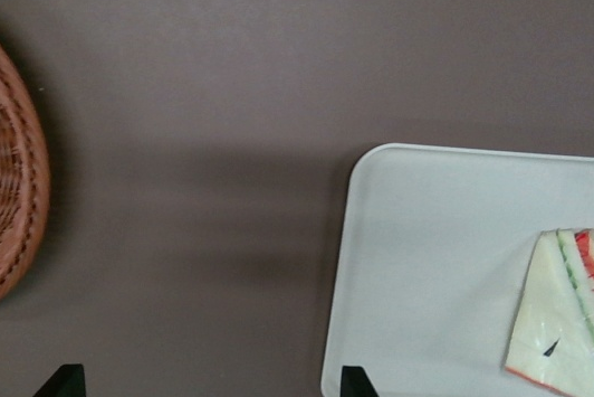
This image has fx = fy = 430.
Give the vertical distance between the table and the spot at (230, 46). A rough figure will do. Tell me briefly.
It's 0 millimetres up.
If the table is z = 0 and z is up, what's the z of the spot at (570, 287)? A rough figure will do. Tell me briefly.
Its height is 16 millimetres.
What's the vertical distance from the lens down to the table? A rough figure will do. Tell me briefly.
The camera is at 364 millimetres.
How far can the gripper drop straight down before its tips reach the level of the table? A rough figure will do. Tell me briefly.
The tips are 226 millimetres up.
